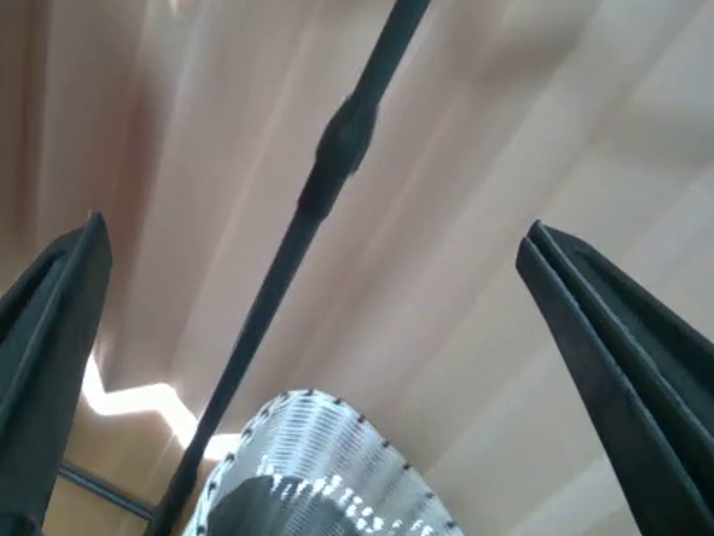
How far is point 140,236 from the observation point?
2.735ft

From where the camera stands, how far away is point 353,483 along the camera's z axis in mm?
729

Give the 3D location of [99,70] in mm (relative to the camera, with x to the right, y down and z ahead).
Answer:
(-328, -253, 680)

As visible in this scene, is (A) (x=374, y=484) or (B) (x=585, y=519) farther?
(B) (x=585, y=519)

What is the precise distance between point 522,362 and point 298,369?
35.6cm

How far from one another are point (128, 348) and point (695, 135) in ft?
2.983

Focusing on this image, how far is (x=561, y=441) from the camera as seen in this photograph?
3.152 feet

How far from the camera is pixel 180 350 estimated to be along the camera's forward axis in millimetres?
985

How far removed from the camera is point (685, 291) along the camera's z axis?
75.9 cm

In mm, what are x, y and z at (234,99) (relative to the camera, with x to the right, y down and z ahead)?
(-154, -211, 692)

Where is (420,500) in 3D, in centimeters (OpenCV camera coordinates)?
(7.5, 28.0, 69.2)

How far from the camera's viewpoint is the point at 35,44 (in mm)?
669

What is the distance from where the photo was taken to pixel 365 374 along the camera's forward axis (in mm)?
938

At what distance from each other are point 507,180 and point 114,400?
0.776 metres

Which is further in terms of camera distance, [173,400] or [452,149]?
[173,400]

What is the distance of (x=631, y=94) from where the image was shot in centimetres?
62.9

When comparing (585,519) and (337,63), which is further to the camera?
(585,519)

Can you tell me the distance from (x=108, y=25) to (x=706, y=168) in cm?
70.1

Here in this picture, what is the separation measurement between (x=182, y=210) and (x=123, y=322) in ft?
0.980

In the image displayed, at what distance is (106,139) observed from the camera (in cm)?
73.8

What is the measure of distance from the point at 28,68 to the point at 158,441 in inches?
25.93
